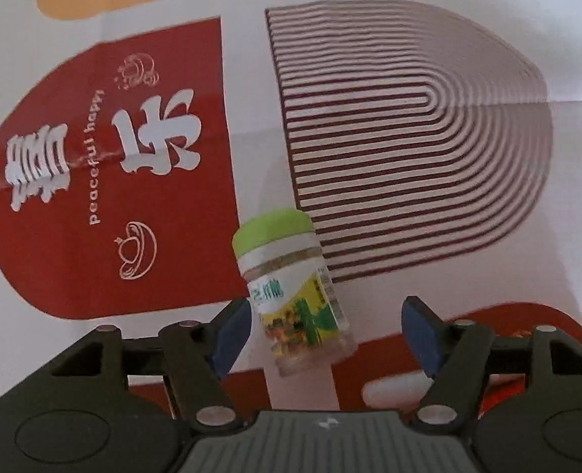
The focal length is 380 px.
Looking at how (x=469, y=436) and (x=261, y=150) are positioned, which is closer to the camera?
(x=469, y=436)

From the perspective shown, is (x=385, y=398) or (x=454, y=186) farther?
(x=454, y=186)

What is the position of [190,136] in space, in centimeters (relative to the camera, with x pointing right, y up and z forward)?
(-6.6, 6.4, 23.5)

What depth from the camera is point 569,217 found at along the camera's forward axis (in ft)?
0.756

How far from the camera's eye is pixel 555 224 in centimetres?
23.0

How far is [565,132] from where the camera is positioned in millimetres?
243

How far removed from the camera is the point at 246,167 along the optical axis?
0.235m

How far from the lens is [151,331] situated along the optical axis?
8.31 inches

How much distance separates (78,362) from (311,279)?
0.117 m

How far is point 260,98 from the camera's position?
243mm

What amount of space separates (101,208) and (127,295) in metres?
0.060

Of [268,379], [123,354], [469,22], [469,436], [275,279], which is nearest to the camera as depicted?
[469,436]

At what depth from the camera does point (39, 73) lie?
25.2 centimetres

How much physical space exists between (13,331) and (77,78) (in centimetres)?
19.8

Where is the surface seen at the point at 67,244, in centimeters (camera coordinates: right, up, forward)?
(-15.0, -0.7, 22.0)

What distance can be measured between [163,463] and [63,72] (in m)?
0.316

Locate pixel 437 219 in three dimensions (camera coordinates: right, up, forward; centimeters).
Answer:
(9.4, 1.0, 23.0)

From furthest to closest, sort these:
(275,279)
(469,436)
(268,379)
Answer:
(268,379)
(275,279)
(469,436)

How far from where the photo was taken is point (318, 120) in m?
0.242

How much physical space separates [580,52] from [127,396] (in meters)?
0.434

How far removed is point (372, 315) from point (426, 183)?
0.303 ft

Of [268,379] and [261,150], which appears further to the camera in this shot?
[261,150]

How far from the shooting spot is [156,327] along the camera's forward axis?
0.212m
